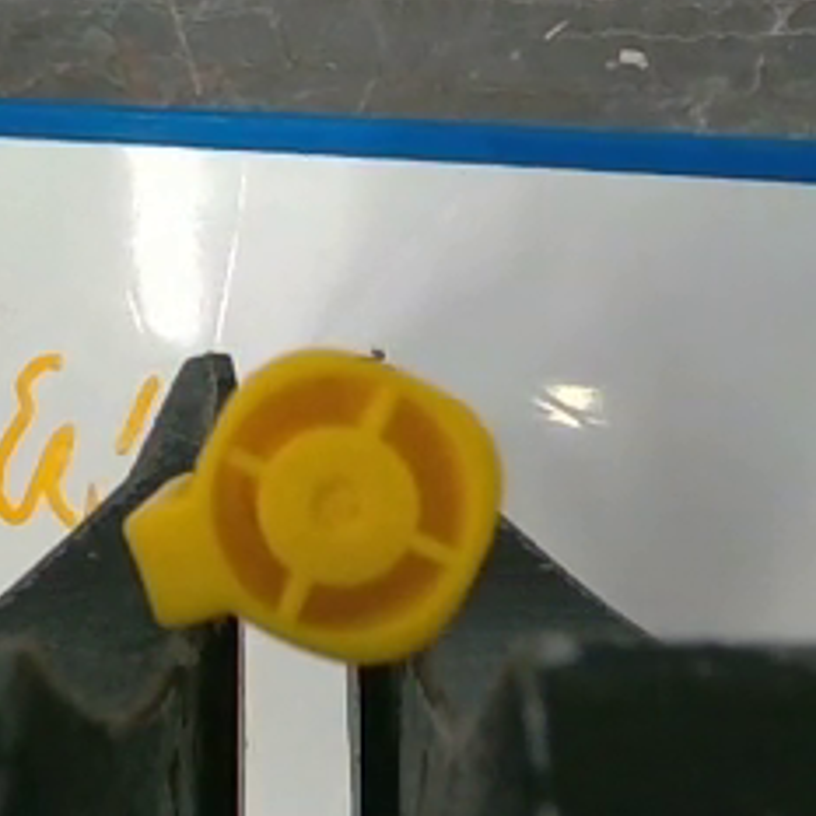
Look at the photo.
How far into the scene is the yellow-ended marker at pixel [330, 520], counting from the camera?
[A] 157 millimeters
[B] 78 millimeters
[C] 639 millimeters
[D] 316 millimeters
B
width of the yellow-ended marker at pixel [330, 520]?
18 millimeters
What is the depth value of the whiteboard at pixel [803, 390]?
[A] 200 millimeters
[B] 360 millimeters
A
